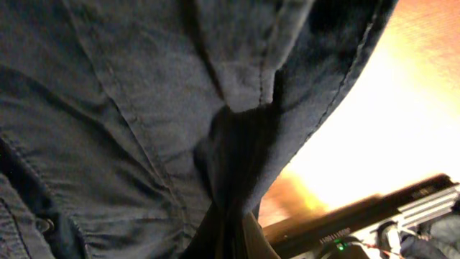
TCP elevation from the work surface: 11.7 cm
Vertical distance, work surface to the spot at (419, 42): 0.0 cm
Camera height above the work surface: 18.0 cm
